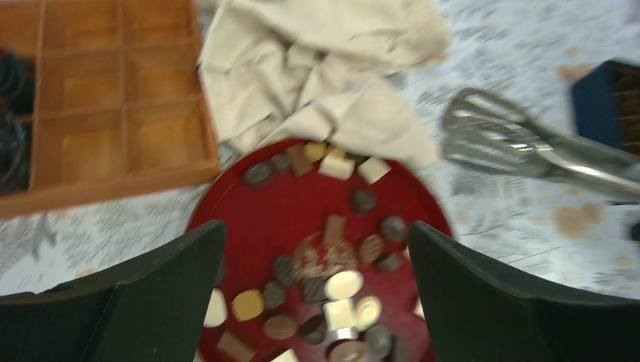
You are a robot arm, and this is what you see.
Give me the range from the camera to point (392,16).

The z-distance from the camera to point (392,16) is 45 cm.

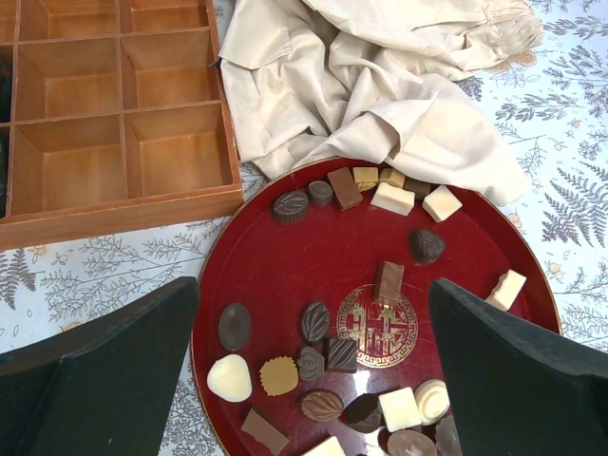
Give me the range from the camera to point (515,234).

The z-distance from the camera to point (515,234) is 36 cm.

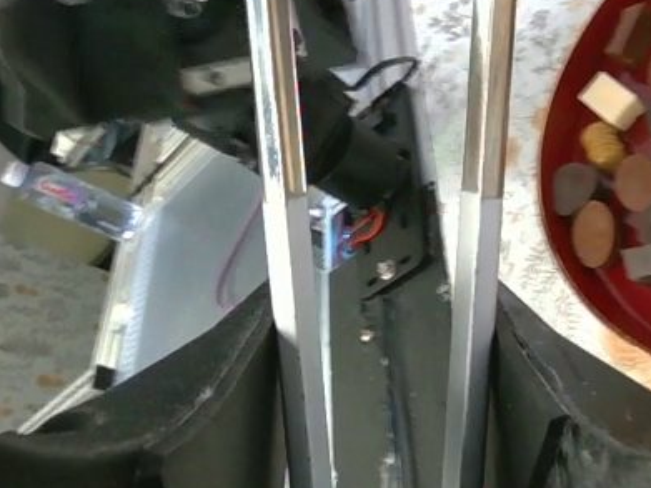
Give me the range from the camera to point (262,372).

The z-distance from the camera to point (262,372) is 11 cm.

